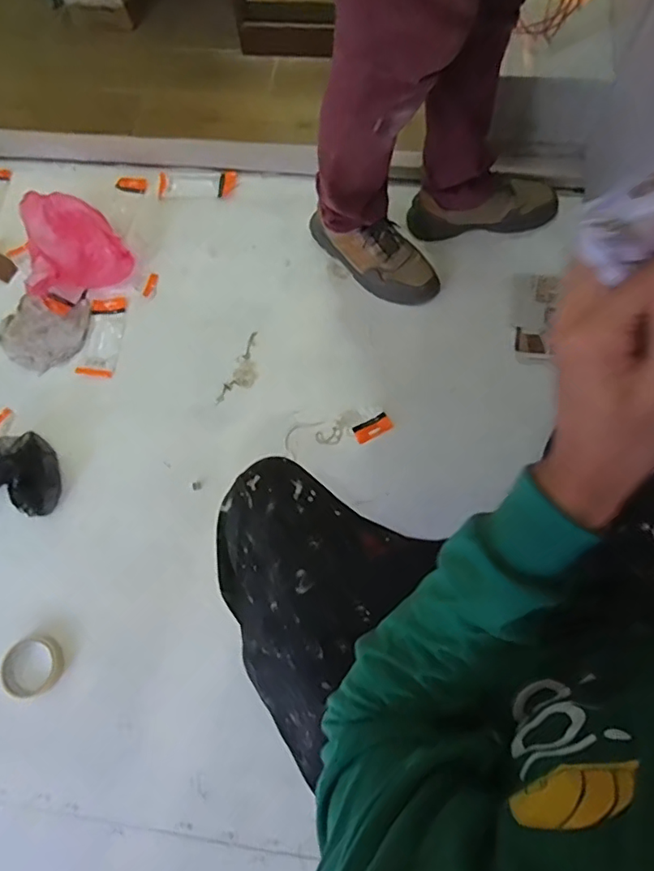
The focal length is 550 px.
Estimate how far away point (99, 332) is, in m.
1.076
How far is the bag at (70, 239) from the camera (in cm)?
109.6
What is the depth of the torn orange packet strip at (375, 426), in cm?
99.1
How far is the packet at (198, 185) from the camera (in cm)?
120.2
